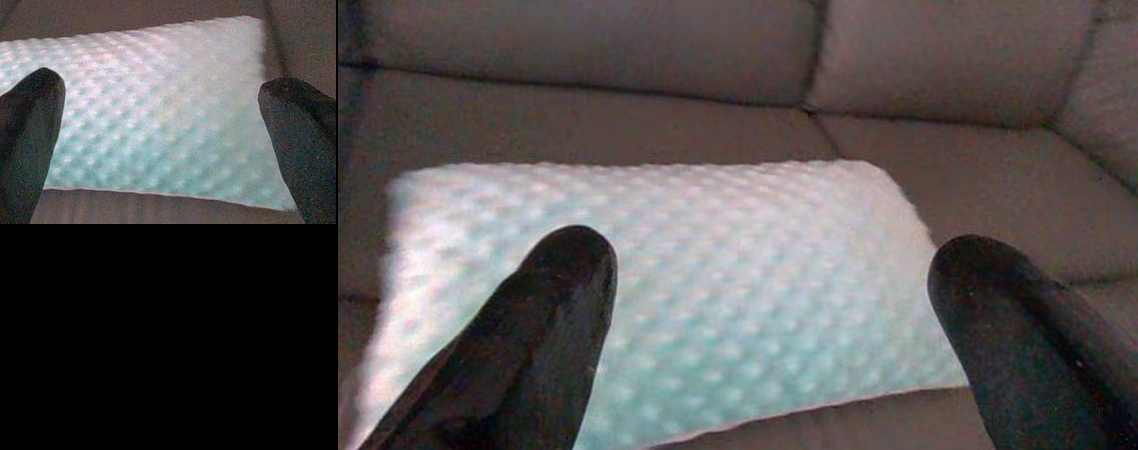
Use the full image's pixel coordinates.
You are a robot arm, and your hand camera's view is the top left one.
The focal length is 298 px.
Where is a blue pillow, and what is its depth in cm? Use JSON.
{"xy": [129, 117], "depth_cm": 30.7}
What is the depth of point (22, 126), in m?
0.067
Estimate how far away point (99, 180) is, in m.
0.310
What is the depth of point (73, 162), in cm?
31.4
